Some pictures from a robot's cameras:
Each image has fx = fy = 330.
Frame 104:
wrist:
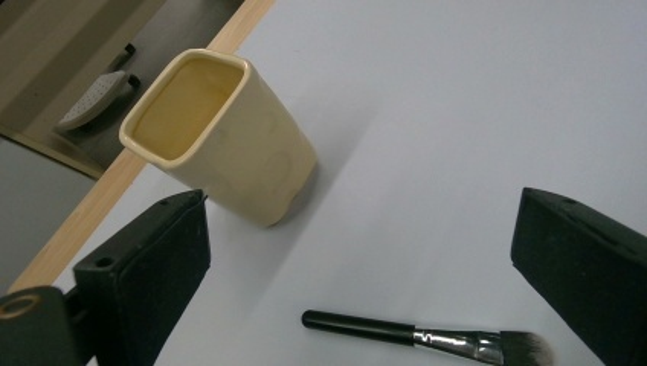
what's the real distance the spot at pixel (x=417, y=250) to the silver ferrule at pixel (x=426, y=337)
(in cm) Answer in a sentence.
It's about 5.4 centimeters.
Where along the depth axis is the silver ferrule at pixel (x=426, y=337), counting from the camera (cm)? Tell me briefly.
Somewhere near 18.7 centimeters.
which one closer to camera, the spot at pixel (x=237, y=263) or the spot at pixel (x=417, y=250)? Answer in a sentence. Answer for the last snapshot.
That would be the spot at pixel (x=417, y=250).
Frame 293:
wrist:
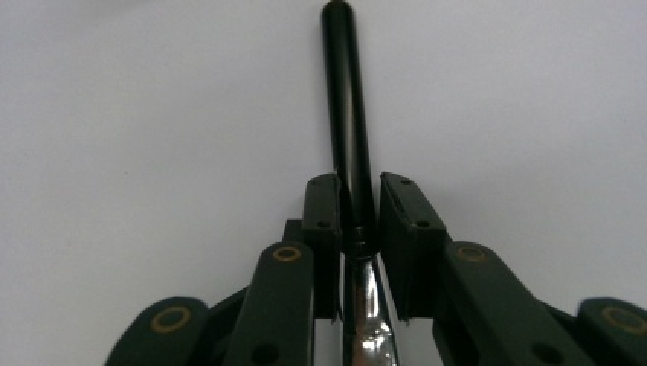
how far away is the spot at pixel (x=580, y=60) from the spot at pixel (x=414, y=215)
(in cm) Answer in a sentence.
I get 8.9 centimeters.
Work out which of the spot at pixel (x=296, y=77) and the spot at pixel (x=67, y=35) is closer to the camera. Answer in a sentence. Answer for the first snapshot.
The spot at pixel (x=296, y=77) is nearer.
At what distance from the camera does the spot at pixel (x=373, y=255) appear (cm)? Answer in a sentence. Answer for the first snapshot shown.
It's roughly 22.8 centimeters from the lens.
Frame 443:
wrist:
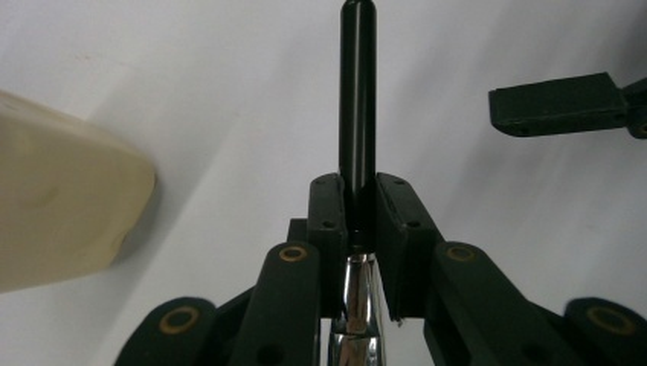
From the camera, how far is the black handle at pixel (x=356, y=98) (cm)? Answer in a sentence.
The camera is 8.7 centimeters from the black handle at pixel (x=356, y=98).
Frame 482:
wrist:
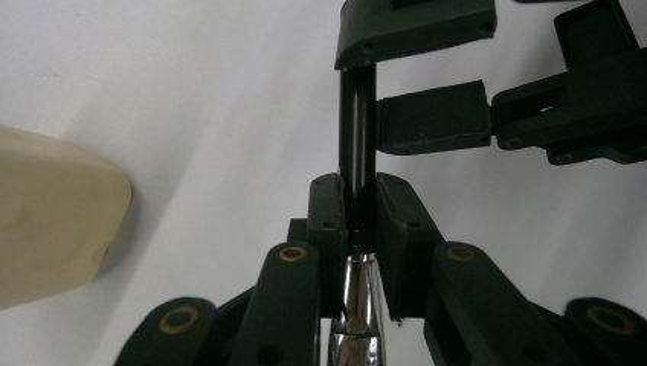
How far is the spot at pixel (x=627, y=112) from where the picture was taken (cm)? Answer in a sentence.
That's 9.4 centimeters.
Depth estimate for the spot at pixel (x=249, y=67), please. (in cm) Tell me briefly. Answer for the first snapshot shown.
Roughly 19.3 centimeters.
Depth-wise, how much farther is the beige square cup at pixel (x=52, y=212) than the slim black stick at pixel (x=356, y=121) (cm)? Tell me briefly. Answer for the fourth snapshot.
Looks like 7.0 centimeters.
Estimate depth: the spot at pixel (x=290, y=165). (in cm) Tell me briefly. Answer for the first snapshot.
24.4 centimeters from the camera.
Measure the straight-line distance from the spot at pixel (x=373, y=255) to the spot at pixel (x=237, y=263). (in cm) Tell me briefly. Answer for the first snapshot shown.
Around 11.1 centimeters, point to point.
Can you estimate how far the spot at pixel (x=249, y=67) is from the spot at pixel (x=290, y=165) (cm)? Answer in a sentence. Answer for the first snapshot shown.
The distance is about 7.7 centimeters.
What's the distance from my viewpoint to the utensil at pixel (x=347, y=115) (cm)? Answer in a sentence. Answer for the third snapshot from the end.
I'd estimate 9.0 centimeters.
